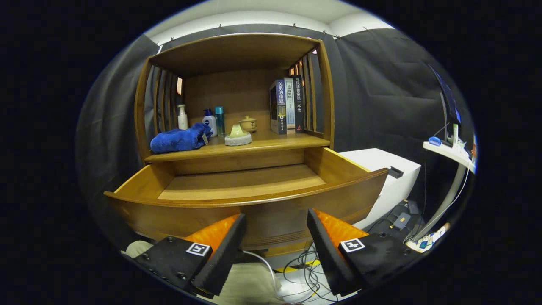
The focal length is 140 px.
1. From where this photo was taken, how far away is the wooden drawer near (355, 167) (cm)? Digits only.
24.3
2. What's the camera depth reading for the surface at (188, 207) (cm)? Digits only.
12.1
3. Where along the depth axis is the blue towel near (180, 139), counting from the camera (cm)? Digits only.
31.4
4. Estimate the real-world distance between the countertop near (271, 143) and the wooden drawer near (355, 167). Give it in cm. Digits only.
22.0
